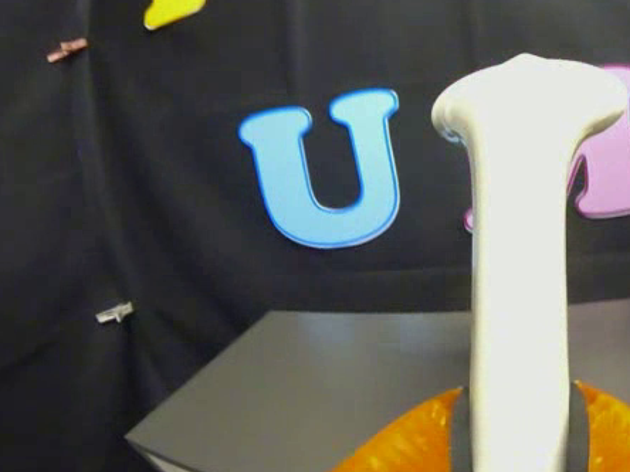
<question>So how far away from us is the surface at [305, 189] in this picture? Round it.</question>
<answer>roughly 91 centimetres</answer>
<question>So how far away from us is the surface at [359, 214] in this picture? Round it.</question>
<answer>roughly 90 centimetres</answer>
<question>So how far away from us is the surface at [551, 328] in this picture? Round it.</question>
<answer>roughly 12 centimetres</answer>
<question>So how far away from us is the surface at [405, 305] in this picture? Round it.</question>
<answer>roughly 93 centimetres</answer>
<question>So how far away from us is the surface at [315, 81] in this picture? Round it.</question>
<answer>roughly 84 centimetres</answer>
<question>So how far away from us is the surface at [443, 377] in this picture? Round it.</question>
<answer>roughly 40 centimetres</answer>
